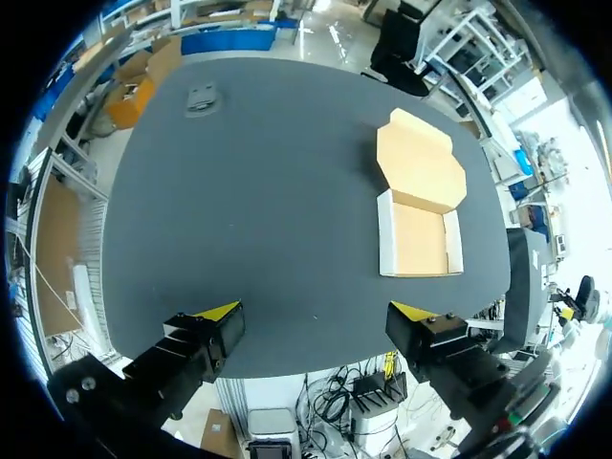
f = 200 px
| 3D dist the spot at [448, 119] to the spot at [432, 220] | 52.3 centimeters |
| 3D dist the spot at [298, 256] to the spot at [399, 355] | 123.7 centimeters |
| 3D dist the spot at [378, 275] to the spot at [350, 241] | 7.7 centimeters |
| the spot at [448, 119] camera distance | 55.5 centimeters |
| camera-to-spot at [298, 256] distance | 29.6 centimeters |
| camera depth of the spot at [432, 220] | 39.0 centimeters |
